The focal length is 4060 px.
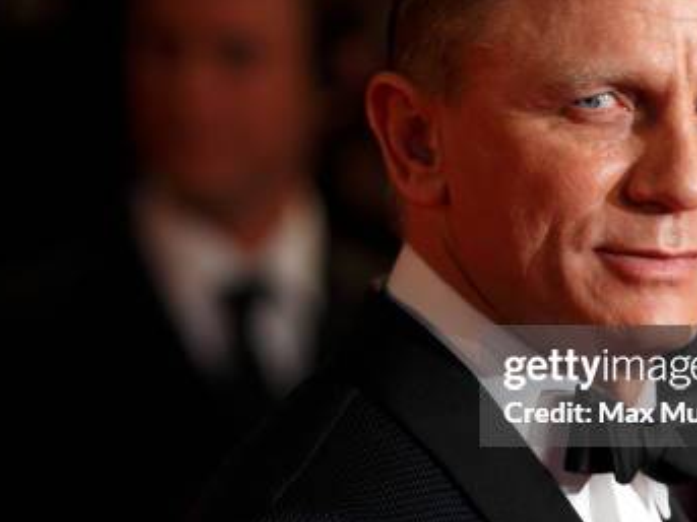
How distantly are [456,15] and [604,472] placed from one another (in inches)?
16.4

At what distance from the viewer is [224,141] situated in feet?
24.9

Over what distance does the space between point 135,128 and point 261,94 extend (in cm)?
26

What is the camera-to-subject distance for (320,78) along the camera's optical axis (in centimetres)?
790

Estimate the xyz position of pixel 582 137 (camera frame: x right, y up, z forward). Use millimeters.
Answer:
(196, 104, 3403)

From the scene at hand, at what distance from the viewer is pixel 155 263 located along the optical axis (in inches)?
288

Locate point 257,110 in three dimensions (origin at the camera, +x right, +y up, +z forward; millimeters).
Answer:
(-172, 283, 7644)

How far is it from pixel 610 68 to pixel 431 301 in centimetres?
34

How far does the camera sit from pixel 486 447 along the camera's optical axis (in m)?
3.45

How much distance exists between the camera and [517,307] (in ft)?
11.5

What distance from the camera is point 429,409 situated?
347 cm

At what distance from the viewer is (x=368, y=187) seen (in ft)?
27.6

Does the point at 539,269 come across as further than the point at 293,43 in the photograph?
No

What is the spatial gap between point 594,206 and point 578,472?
232 millimetres

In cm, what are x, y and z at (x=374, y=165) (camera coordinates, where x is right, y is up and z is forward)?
(5, 20, 844)

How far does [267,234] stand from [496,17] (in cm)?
433

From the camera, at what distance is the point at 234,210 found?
301 inches

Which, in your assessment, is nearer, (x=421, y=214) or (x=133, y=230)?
(x=421, y=214)

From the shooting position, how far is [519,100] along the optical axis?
3442 millimetres

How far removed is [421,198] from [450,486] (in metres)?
0.35
